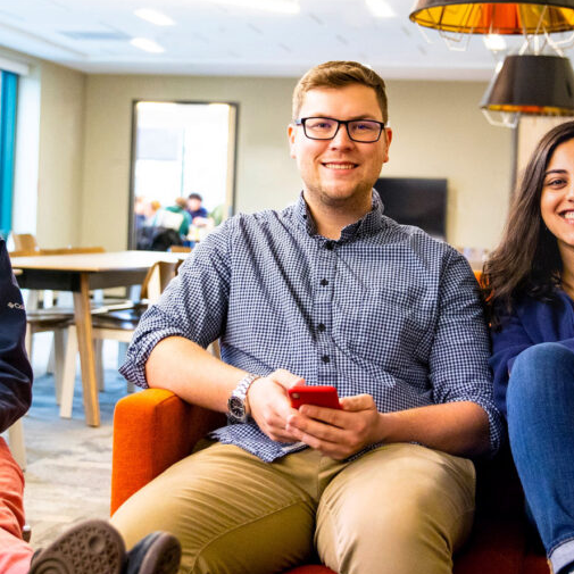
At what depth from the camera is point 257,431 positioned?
6.28ft

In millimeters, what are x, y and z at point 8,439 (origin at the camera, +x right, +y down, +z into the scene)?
(-1013, 554, 3851)

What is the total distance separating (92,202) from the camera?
43.4ft

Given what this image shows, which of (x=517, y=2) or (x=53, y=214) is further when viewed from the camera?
(x=53, y=214)

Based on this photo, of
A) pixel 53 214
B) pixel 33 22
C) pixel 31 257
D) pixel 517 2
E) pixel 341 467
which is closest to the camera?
pixel 341 467

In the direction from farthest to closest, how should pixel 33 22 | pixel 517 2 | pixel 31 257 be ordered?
pixel 33 22, pixel 31 257, pixel 517 2

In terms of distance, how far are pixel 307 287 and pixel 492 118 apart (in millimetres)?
10702

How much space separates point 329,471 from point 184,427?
310mm

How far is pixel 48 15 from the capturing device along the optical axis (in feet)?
30.6

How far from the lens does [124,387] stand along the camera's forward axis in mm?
6164

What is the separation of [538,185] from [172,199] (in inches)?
447

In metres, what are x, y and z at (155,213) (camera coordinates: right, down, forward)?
(-1.65, -0.93, 13.17)

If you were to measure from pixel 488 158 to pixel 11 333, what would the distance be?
10767mm

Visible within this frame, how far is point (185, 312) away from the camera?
2.06m

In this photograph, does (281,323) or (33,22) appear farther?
(33,22)

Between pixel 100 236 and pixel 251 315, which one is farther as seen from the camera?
pixel 100 236

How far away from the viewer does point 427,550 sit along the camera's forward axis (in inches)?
61.3

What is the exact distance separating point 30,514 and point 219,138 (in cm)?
986

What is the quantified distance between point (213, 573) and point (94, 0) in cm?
755

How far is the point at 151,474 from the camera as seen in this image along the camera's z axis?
6.08ft

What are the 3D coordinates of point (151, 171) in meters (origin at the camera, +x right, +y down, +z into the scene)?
(-1.70, -1.46, 13.19)

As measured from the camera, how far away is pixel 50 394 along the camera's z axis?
18.9ft

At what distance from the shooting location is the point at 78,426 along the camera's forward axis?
4.91 m
